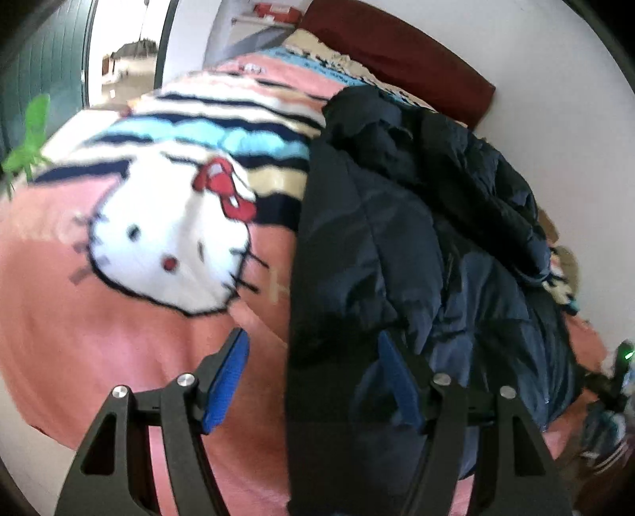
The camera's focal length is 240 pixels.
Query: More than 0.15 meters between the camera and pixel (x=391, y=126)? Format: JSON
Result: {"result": true}
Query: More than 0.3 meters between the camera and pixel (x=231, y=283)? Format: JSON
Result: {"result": false}
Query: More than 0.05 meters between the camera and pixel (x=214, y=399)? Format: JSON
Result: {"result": true}
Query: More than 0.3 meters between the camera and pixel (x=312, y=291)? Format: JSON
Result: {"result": false}
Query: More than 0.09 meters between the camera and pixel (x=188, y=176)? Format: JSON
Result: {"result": true}
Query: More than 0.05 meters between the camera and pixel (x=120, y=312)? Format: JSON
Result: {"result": true}
